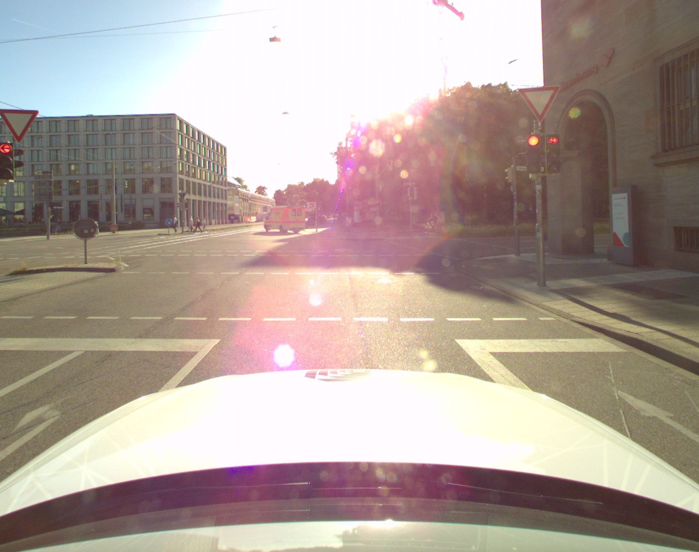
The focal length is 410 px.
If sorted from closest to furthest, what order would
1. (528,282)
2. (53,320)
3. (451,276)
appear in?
(53,320) < (528,282) < (451,276)

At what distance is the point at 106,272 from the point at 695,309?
12.6m

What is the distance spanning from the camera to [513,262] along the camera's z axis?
1246 cm

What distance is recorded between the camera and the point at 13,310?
6.92 meters

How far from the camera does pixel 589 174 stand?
1371cm

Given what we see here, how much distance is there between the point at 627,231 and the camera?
33.5 feet

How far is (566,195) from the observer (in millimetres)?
13600

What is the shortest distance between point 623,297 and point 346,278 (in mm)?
5658

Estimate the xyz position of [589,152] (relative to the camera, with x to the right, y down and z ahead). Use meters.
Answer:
(8.00, -4.08, 13.52)

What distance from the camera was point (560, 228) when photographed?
1389 centimetres

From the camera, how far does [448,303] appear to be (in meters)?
7.56

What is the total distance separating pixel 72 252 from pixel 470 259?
60.3 ft

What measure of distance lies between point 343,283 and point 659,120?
26.6ft

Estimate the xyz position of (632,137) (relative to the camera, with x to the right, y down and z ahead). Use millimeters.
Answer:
(7076, -3441, 10137)

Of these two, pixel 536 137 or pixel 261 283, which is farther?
pixel 261 283

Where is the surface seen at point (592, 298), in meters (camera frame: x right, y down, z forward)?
(4.21, 0.35, 7.41)

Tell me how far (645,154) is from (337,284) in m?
8.01

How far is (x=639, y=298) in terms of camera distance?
7170 mm

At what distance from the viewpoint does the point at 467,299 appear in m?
7.93

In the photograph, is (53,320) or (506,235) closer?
(53,320)

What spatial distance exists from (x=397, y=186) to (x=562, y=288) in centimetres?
3665

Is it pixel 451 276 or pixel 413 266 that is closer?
pixel 451 276

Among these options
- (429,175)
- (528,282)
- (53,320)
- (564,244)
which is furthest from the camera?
(429,175)
